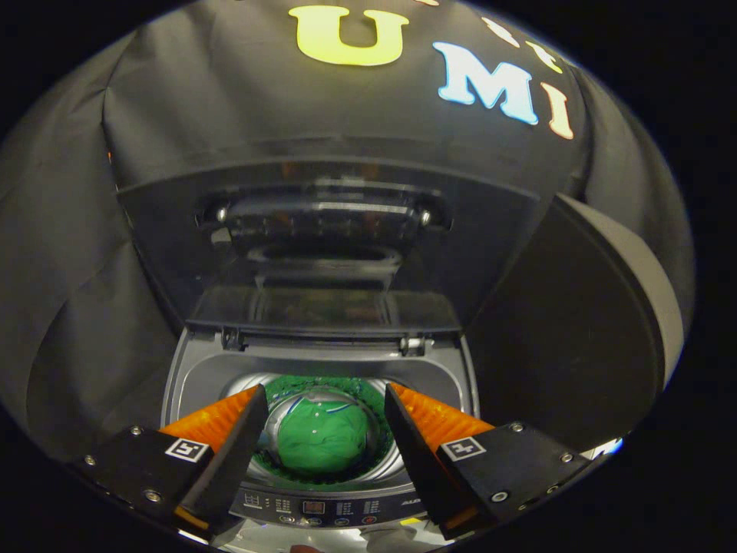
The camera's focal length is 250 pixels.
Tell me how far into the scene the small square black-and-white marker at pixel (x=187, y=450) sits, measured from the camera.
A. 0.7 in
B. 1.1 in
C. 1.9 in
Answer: C
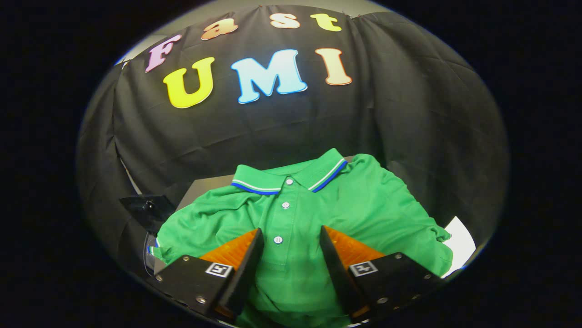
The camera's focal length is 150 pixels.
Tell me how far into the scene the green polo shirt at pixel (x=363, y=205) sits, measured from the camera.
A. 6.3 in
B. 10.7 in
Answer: A
